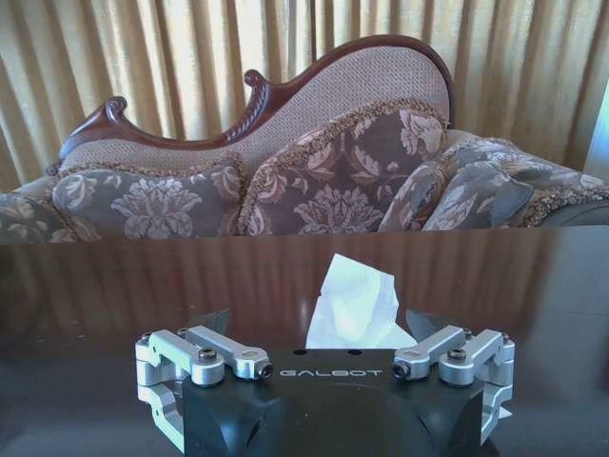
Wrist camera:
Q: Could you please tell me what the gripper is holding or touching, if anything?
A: The gripper doesn't appear to be holding anything, though a white sheet of paper or tissue lies just beyond it and I can't tell whether they touch.
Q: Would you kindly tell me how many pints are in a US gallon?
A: Eight pints.
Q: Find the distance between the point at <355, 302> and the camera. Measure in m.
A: 0.22 metres
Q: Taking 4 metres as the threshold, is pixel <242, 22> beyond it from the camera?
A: no
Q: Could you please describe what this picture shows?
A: A robot gripper is over a dark, shiny tabletop with a piece of white paper or tissue on it, and behind it are an ornate sofa with floral cushions and pale gold curtains.
